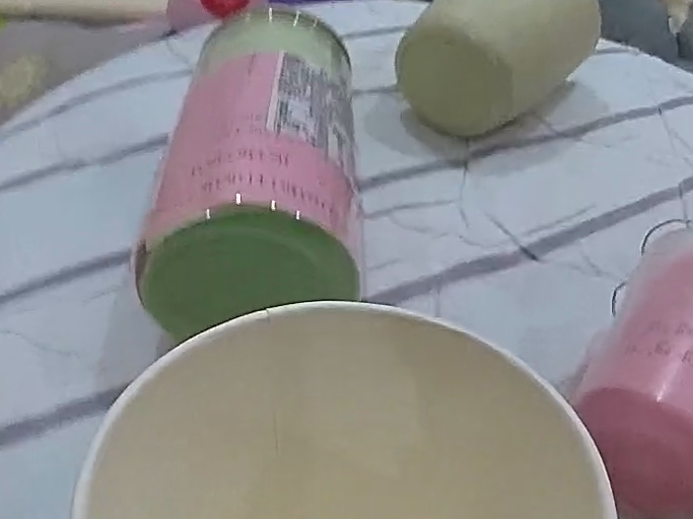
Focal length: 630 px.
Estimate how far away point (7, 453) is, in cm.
17.1
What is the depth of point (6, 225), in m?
0.239
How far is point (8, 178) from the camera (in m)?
0.260
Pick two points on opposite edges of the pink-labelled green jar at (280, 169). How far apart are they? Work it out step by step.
Real size ≈ 6.0 cm
Edge pixels: (159, 176), (355, 165)
Apparent size = √((355 - 159)² + (176 - 165)²) = 196 px
